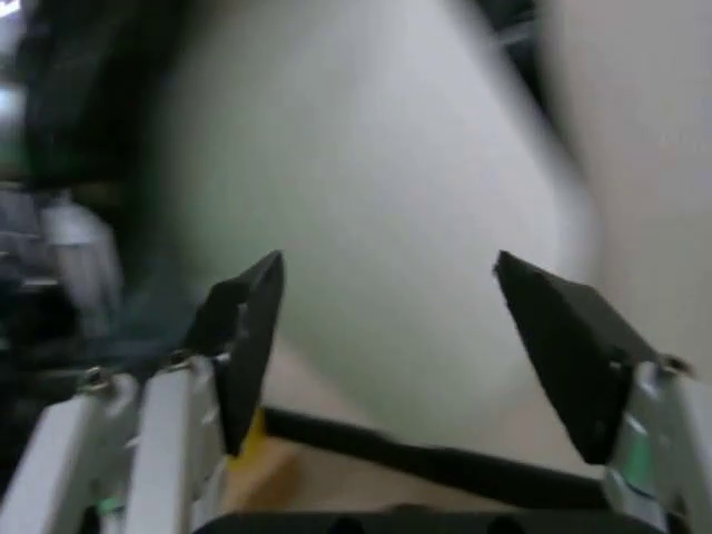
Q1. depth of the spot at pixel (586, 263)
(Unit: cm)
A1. Roughly 38.6 centimeters.

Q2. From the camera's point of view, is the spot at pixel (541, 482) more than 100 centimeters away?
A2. Nope.

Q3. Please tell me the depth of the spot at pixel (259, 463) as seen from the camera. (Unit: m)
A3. Roughly 0.643 meters.

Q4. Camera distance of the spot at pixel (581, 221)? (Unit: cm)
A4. Roughly 38.0 centimeters.

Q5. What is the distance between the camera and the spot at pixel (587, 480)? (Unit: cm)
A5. Roughly 44.4 centimeters.

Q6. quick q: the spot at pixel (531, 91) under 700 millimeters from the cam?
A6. Yep.

